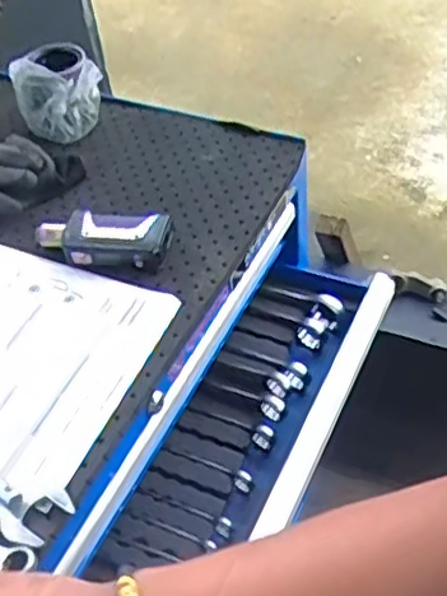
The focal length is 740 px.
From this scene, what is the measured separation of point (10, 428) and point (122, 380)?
9.0cm

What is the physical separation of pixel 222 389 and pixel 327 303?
0.527ft

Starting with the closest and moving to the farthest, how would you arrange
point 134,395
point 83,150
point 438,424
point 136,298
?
point 134,395
point 136,298
point 83,150
point 438,424

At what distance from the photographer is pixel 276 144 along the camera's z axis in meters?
0.79

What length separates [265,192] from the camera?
74.0 cm

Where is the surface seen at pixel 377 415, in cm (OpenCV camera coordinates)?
(29.3, 22.4, 138.8)

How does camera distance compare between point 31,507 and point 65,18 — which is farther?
point 65,18

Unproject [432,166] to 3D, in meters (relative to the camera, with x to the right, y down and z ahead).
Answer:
(0.645, -0.407, 2.264)

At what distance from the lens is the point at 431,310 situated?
123.9 cm

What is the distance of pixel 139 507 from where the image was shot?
69.0 cm

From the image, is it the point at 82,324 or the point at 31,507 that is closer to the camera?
the point at 31,507

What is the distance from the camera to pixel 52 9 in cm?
115.5

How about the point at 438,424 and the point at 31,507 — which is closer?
the point at 31,507

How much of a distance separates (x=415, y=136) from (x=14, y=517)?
2.17 m

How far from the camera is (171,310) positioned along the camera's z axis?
64.1 cm

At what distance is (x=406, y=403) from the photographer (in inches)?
52.57

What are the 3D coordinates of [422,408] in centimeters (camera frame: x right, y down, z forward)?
(36.3, 20.1, 132.9)

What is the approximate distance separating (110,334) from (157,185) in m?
0.20

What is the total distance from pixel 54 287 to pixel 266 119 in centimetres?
209.5

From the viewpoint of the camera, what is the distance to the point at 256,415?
744 millimetres

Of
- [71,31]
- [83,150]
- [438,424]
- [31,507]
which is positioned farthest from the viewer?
[438,424]

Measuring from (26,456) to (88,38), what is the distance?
89.4 cm

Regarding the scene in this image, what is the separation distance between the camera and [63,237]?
0.69m
